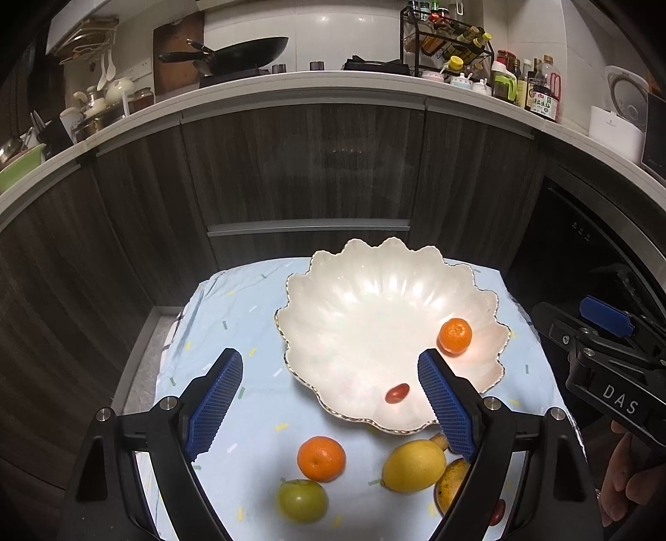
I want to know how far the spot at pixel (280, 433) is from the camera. approximately 9 inches
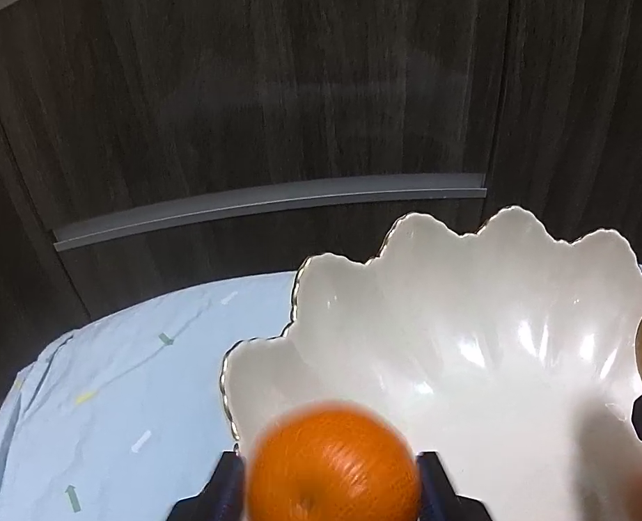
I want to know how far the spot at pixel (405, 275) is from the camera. approximately 8 inches
